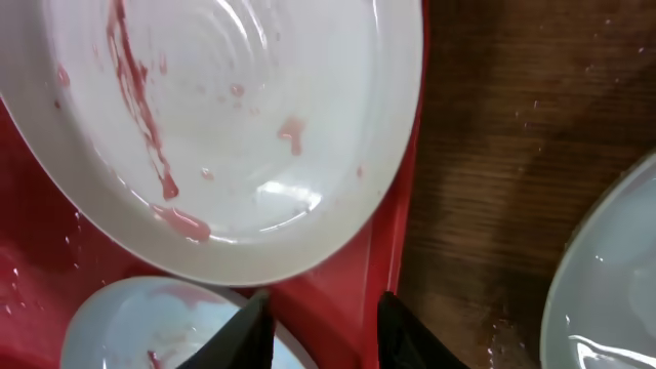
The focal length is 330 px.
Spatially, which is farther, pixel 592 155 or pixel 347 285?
pixel 347 285

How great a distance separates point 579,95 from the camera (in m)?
0.108

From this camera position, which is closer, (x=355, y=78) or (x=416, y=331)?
(x=416, y=331)

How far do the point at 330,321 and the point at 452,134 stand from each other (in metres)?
0.103

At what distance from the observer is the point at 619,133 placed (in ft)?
0.352

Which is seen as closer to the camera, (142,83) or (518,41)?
(518,41)

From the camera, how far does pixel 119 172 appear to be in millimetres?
163

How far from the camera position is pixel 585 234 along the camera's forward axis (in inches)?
4.30

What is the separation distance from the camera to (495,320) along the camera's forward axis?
0.448 ft

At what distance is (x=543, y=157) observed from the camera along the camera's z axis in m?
0.116

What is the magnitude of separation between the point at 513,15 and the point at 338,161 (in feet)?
0.245

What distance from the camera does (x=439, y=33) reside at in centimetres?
11.6

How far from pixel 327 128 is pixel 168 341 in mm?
164

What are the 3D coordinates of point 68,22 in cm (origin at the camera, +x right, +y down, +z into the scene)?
(-11.2, -7.0, 14.3)

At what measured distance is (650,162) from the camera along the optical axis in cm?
9.9

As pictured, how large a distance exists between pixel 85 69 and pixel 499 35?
0.561 feet

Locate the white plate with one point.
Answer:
(227,114)

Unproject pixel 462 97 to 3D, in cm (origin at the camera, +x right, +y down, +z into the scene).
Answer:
(4.9, -3.0, 11.8)
